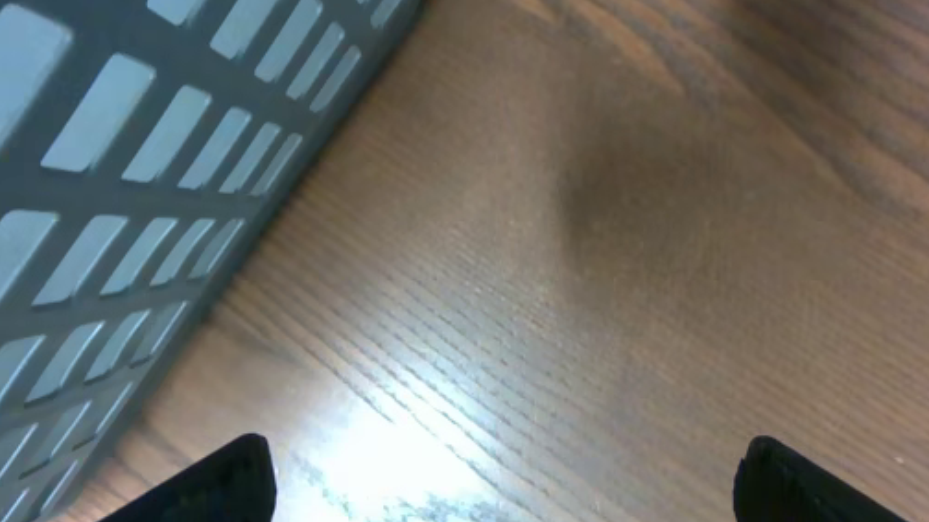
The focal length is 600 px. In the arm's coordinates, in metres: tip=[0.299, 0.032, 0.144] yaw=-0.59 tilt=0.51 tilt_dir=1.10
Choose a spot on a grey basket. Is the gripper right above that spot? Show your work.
Grey basket: at (146, 58)
Where the gripper would land: (522, 357)
Offset right in the picture ≈ -0.072 m
Offset up in the picture ≈ 0.075 m
Picture right, in the arm's axes = (cos(yaw), sin(yaw)) = (cos(-0.59), sin(-0.59)) = (0.831, -0.556)
Picture up, in the arm's axes = (-sin(yaw), cos(yaw)) = (0.556, 0.831)
Move = offset right × picture right + offset up × picture up = -0.072 × (0.831, -0.556) + 0.075 × (0.556, 0.831) = (-0.018, 0.102) m
Goal = tip + move = (0.299, 0.032) + (-0.018, 0.102) = (0.281, 0.134) m
Distance to move = √((-0.018)² + 0.102²) = 0.104 m
Lined up (within 0.02 m)? 0.104 ≥ 0.02, so no
